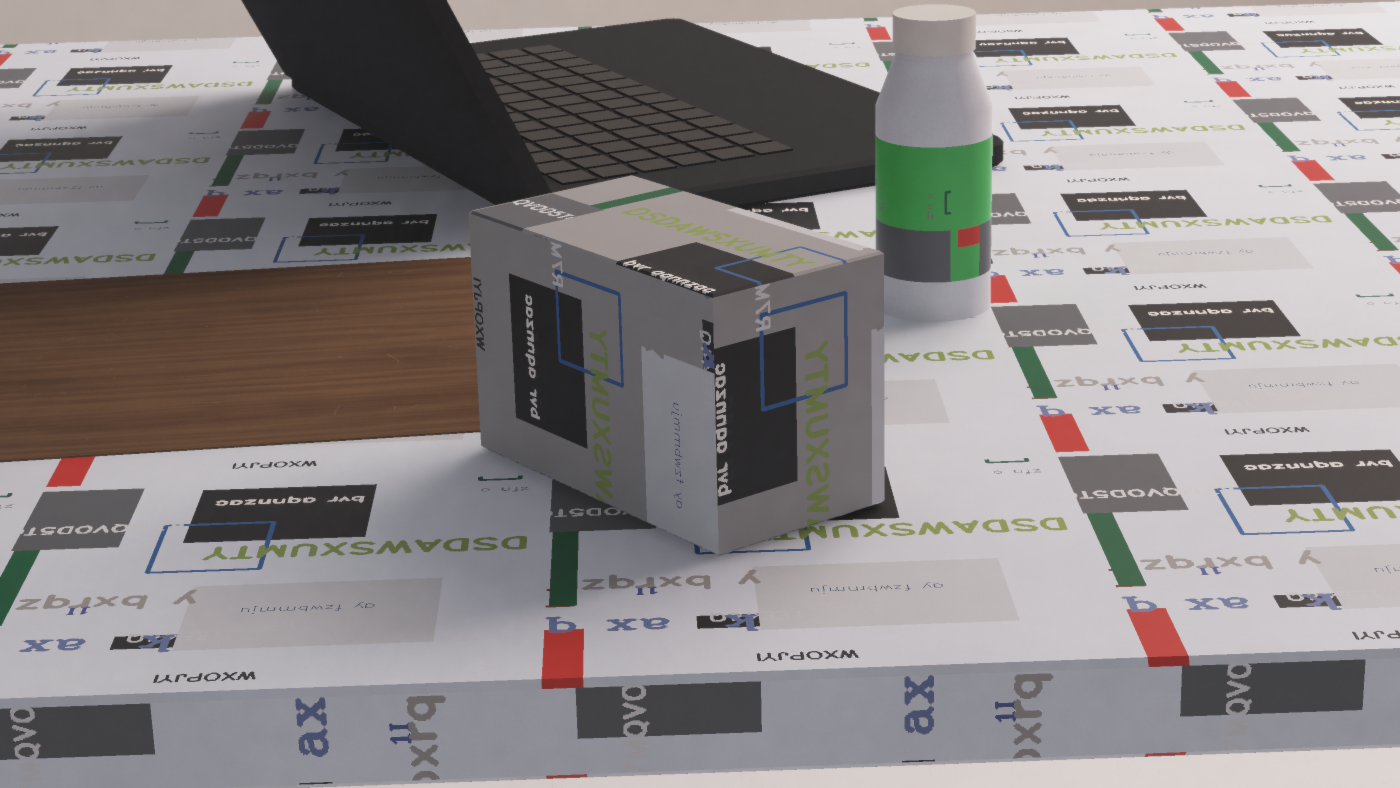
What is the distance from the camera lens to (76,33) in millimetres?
3399

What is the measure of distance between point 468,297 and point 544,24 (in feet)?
8.582

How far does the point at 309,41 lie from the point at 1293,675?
709 millimetres

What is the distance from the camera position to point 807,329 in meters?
0.789

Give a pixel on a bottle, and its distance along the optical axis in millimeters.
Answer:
(934,168), 978 millimeters

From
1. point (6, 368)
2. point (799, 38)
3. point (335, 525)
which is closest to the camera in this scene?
point (335, 525)

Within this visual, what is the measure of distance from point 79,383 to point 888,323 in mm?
291

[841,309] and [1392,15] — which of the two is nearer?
[841,309]

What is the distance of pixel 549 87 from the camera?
132.3 cm

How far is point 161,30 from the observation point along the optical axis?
343.5cm

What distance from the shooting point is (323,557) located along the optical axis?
2.618ft

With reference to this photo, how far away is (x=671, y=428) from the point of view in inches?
31.23

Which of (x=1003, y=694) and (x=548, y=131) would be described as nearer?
(x=1003, y=694)

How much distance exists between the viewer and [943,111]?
97.2cm

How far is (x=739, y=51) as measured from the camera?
1.395 metres

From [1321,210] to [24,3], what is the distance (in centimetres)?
252.5

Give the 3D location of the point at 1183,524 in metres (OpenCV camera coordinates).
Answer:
(0.143, 0.039, 0.806)

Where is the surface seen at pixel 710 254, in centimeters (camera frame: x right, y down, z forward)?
(0.3, -4.1, 80.1)
